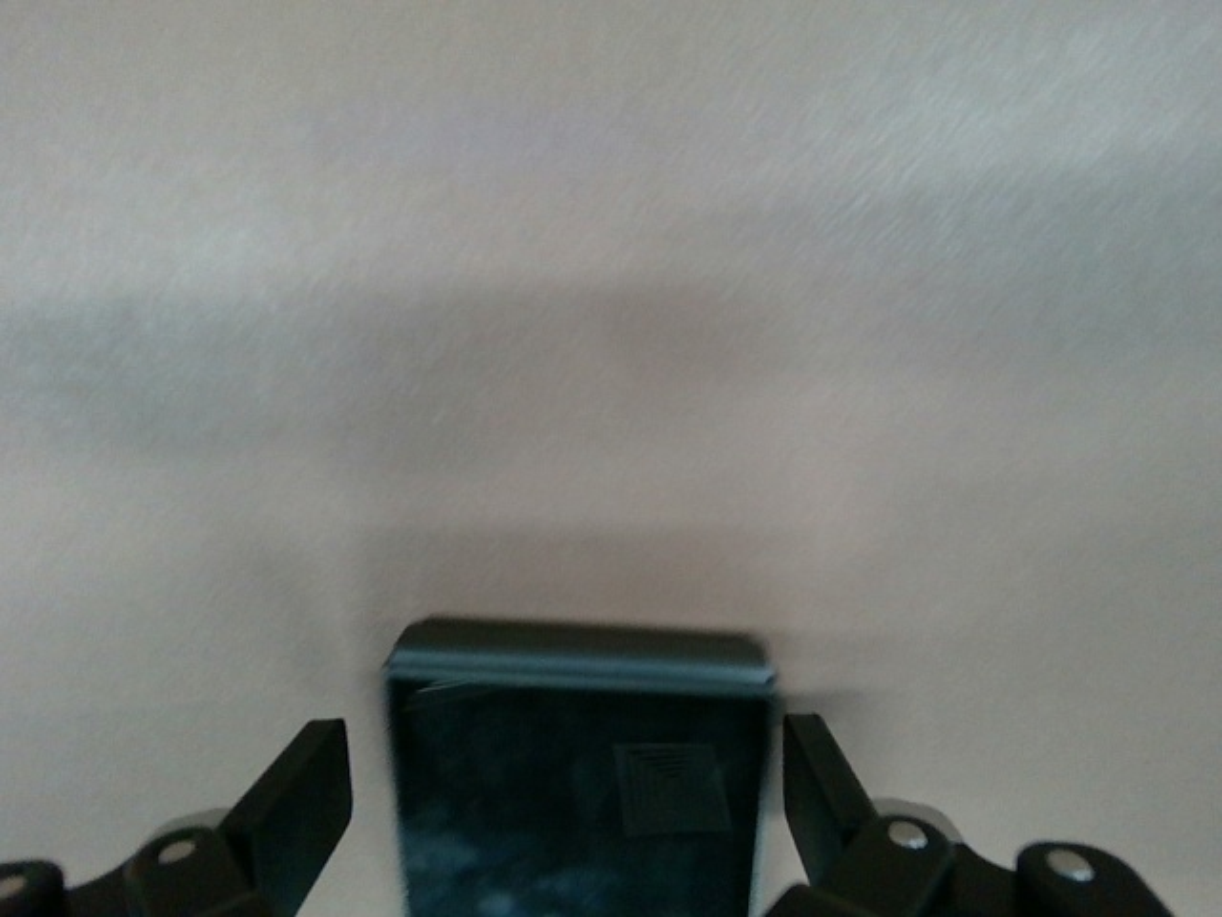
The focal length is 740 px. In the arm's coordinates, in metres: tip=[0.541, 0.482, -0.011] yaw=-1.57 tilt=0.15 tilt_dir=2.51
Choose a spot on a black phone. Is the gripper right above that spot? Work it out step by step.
Black phone: pixel (583, 784)
Where the gripper would land: (567, 730)
Offset right in the picture ≈ 0.007 m
Offset up in the picture ≈ 0.006 m, ignoring height (the point only appears below the landing spot because of the viewpoint)
Picture right, in the arm's axes = (cos(yaw), sin(yaw)) = (cos(-1.57), sin(-1.57)) = (0.001, -1.000)
Picture up, in the arm's axes = (-sin(yaw), cos(yaw)) = (1.000, 0.001)
Move = offset right × picture right + offset up × picture up = 0.007 × (0.001, -1.000) + 0.006 × (1.000, 0.001) = (0.006, -0.007) m
Target = tip + move = (0.541, 0.482) + (0.006, -0.007) = (0.547, 0.475) m
Distance to move = √(0.006² + (-0.007)²) = 0.009 m
Lined up (within 0.02 m)? 0.009 < 0.02, so yes
